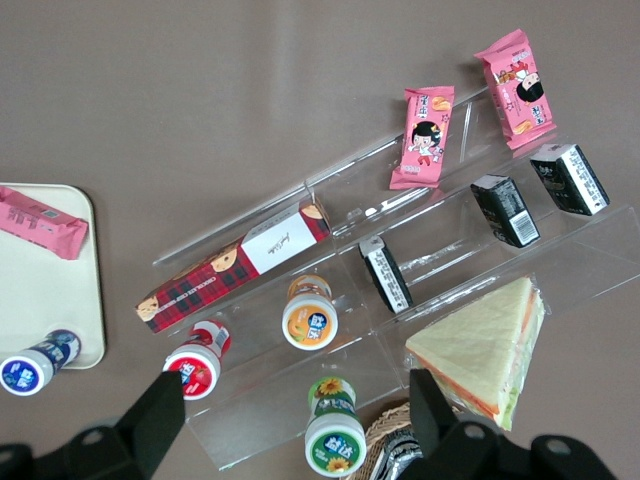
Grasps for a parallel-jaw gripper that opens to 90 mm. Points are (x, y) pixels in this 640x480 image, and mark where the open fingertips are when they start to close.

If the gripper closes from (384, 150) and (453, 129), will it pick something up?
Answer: Yes

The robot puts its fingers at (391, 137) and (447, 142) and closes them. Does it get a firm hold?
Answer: Yes

